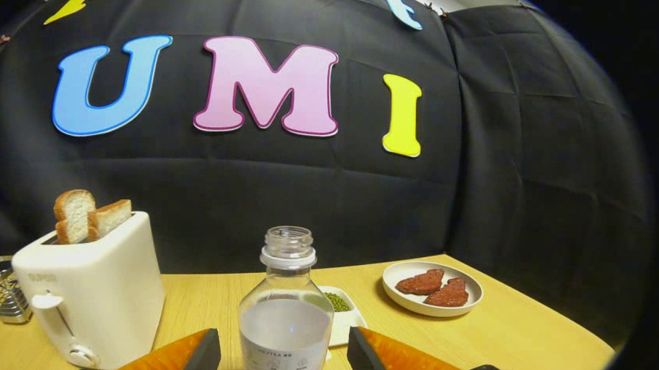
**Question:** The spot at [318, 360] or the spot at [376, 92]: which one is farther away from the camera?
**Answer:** The spot at [376, 92]

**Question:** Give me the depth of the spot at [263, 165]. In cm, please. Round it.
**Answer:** 56 cm

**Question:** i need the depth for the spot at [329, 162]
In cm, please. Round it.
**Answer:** 64 cm

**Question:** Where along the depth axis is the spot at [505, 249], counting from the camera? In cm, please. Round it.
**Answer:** 77 cm

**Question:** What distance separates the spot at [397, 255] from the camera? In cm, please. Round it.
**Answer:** 78 cm

